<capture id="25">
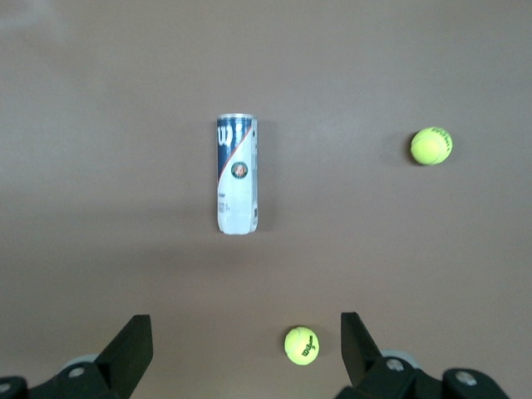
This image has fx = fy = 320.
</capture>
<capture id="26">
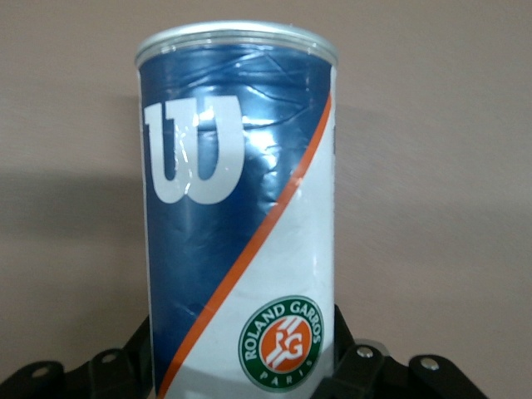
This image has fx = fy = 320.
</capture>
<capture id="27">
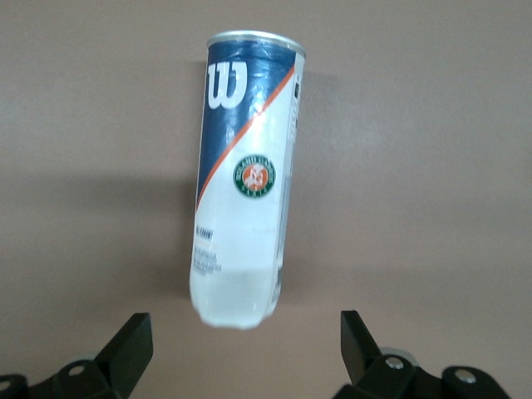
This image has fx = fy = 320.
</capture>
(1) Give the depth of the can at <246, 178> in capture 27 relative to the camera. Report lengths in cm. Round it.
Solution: 21
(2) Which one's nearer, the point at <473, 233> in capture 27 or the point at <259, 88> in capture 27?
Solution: point at <259, 88> in capture 27
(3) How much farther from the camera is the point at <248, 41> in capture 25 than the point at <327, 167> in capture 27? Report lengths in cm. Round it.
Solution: 30
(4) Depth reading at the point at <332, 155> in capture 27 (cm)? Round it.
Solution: 29
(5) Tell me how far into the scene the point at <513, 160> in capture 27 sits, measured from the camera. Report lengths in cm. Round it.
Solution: 29
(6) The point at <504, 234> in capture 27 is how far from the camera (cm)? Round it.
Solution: 30
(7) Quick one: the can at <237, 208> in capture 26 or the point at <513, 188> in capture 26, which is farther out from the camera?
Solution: point at <513, 188> in capture 26
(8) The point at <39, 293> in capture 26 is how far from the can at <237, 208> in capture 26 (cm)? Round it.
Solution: 13
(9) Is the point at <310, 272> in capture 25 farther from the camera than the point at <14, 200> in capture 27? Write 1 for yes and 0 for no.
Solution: 1
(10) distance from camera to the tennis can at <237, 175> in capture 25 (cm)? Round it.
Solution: 55
